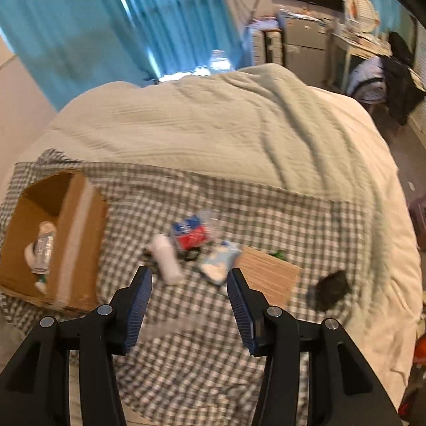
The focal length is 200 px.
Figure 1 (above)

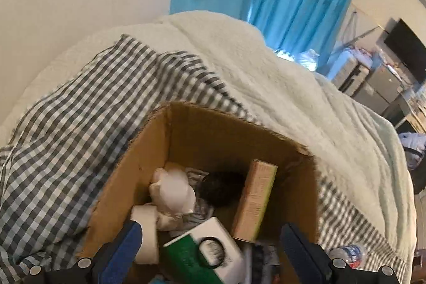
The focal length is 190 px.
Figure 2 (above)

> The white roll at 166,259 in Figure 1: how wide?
3.8 cm
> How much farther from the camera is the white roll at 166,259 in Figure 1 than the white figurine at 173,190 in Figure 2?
10.5 cm
